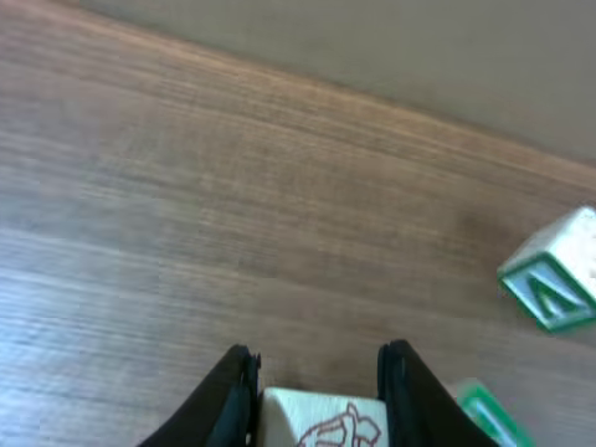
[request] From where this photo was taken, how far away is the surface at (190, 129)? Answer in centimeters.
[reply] 16.3cm
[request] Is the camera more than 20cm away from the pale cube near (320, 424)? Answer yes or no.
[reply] no
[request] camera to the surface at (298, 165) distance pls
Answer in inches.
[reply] 6.5in
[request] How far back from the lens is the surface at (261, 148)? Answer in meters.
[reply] 0.165m
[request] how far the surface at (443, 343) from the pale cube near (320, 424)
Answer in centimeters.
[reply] 7.2cm
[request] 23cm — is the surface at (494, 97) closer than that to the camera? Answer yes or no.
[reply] yes
